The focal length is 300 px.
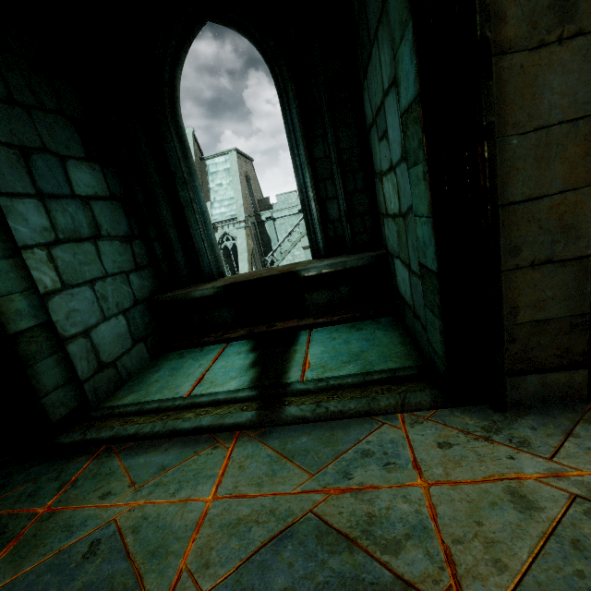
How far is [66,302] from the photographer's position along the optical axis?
2.72 metres

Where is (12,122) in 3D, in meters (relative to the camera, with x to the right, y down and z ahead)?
(-2.43, -1.49, 2.54)

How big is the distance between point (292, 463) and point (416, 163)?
6.34 feet

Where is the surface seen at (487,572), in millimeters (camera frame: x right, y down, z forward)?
(688, 994, 1062)

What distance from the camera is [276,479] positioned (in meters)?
1.64

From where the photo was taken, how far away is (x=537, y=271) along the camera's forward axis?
60.6 inches

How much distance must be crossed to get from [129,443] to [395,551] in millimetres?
1980

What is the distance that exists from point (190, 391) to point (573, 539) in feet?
8.63

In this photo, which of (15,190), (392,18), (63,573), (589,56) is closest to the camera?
(589,56)

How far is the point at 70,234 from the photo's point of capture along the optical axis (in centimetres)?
289

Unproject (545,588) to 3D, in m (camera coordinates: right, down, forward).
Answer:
(0.84, 0.98, 0.99)

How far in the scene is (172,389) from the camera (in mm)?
2869

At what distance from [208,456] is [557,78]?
2.73 metres

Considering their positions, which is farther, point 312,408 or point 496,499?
point 312,408

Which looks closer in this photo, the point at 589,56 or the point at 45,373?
the point at 589,56

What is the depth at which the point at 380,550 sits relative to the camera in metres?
1.20

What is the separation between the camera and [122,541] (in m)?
1.49

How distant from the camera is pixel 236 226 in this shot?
25516 millimetres

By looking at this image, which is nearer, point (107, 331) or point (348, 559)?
point (348, 559)

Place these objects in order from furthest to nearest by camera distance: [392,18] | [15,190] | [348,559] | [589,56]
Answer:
1. [15,190]
2. [392,18]
3. [589,56]
4. [348,559]

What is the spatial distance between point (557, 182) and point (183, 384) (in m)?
3.14

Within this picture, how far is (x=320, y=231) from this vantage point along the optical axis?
149 inches

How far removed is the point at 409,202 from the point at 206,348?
9.39 ft
